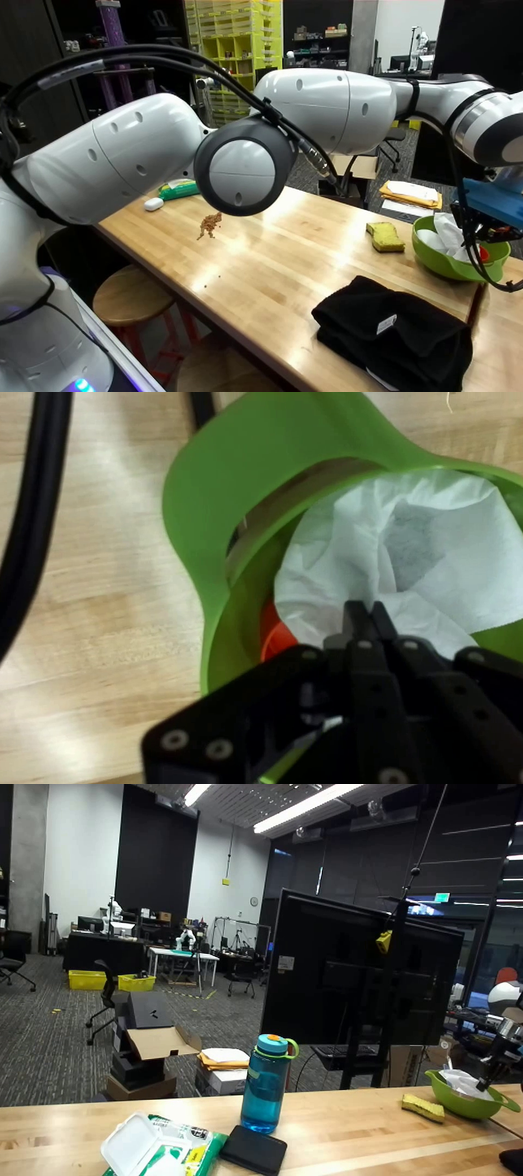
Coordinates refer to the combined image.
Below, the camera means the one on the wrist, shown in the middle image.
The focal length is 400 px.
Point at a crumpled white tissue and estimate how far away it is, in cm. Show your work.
Location: (469, 579)
Endpoints: (292, 631), (509, 510)
Size in pixels = √((509 - 292)² + (631 - 510)²) = 248 px
Real size ≈ 10.9 cm
Distance = focal length × real size / size in pixels = 400 × 10.9 / 248 = 17.6 cm
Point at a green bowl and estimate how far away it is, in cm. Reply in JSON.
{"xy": [284, 438], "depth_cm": 13.3}
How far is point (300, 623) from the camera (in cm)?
17.5
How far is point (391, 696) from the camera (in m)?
0.095
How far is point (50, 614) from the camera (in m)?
0.229
